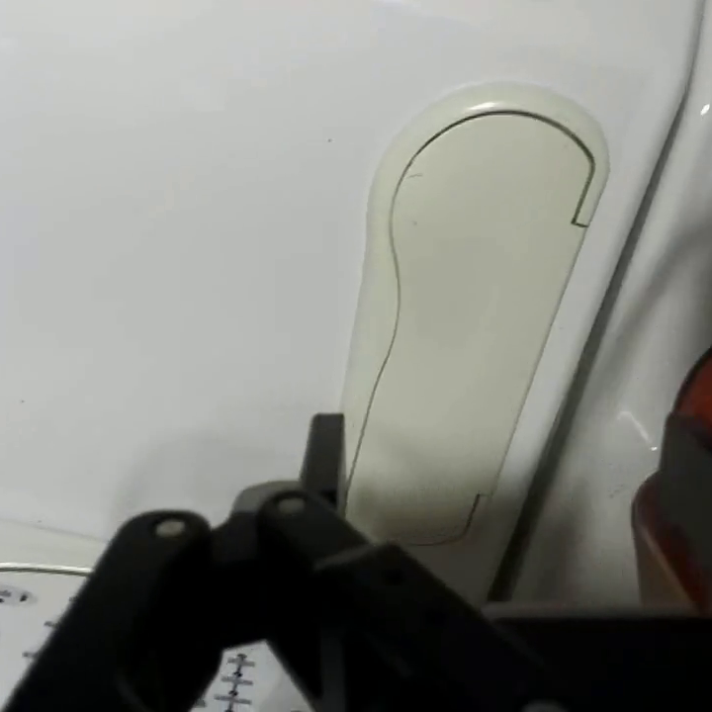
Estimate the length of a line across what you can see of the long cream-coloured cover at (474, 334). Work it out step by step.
Actual size ≈ 12.7 cm
Edge pixels: (357, 303), (543, 353)
Apparent size = sqrt((543 - 357)^2 + (353 - 303)^2) = 193 px
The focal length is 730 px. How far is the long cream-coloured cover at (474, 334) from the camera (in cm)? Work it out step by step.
Distance = focal length * actual size / apparent size = 730 * 12.7 / 193 = 48.0 cm
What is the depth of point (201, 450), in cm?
51.9
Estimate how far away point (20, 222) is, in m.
0.46
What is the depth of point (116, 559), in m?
0.11
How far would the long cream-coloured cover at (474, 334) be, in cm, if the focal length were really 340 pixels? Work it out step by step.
Distance = focal length * actual size / apparent size = 340 * 12.7 / 193 = 22.4 cm
